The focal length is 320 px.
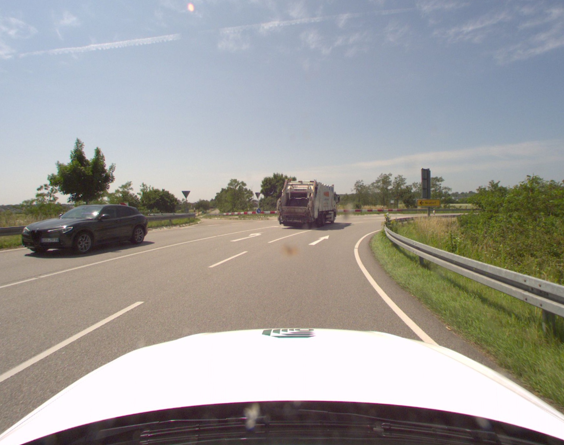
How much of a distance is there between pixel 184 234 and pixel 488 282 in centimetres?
1570

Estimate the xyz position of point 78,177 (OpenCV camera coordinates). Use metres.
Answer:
(-16.54, -3.61, 25.74)

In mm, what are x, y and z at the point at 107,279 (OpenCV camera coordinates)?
(-3826, 1224, 7037)

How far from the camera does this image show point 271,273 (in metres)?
7.43

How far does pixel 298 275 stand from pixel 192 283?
2348mm

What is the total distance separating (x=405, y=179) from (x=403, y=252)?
5555 centimetres

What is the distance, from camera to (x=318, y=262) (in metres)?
9.02

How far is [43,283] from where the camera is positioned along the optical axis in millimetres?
6586

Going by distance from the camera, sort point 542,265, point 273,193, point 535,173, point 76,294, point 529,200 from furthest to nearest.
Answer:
point 273,193, point 535,173, point 529,200, point 542,265, point 76,294

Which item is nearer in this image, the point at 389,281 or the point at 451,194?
the point at 389,281

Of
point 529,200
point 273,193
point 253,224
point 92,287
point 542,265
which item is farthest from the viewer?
point 273,193

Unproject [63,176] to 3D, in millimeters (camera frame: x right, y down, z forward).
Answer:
(-17154, -3630, 24832)

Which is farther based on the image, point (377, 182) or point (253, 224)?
point (377, 182)

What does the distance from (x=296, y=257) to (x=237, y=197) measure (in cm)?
6748

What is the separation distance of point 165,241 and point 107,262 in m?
5.22

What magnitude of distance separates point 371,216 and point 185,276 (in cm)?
3865

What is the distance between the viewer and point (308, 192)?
22.9 m

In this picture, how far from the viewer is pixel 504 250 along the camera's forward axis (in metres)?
7.97

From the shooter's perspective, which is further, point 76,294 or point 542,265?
point 542,265

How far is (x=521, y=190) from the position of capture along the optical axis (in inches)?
526

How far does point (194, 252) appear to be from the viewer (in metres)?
11.1

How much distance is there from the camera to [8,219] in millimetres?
18064

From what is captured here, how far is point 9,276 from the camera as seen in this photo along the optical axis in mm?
7321
